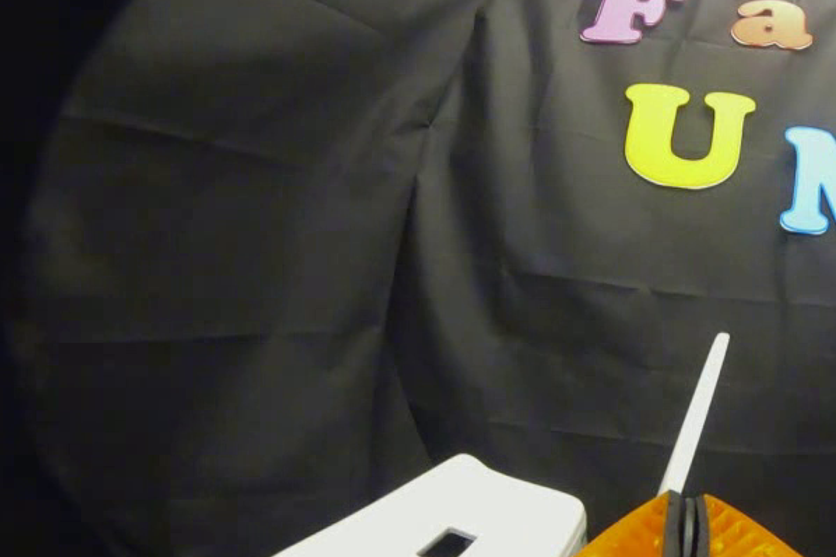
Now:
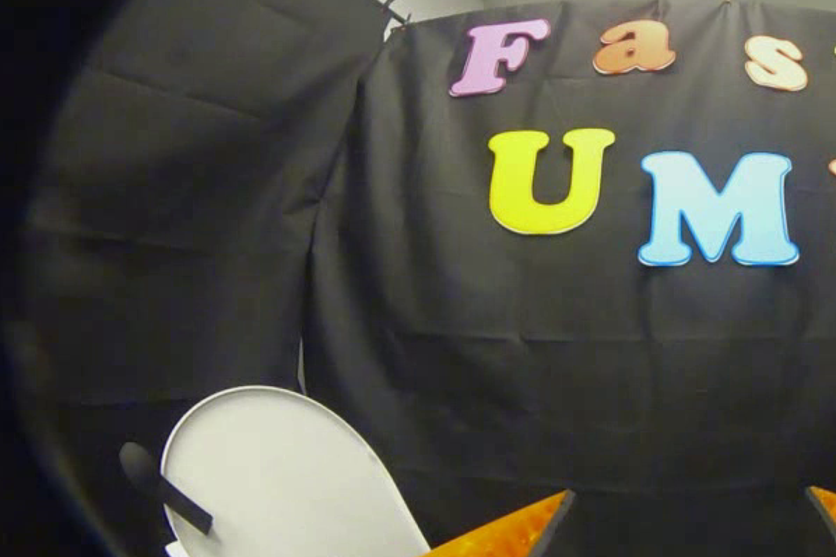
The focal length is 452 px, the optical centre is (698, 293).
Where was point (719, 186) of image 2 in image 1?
out of view
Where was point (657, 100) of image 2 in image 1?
[795, 77]
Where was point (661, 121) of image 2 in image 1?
[799, 97]
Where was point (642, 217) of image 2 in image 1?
[783, 185]
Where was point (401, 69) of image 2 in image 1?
[526, 7]
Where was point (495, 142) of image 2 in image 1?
[633, 91]
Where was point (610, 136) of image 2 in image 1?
[750, 104]
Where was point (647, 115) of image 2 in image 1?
[785, 90]
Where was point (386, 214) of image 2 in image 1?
[509, 150]
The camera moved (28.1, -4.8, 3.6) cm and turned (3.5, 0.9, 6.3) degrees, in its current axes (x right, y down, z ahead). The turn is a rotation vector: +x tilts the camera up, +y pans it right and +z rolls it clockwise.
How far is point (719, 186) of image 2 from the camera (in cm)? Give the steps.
Match in image 1: out of view, so can't triangulate
Estimated depth ≈ 101.0 cm
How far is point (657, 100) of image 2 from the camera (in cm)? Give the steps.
Match in image 1: (795, 77)
Lens distortion: too large to triangulate
Estimated depth ≈ 104.2 cm
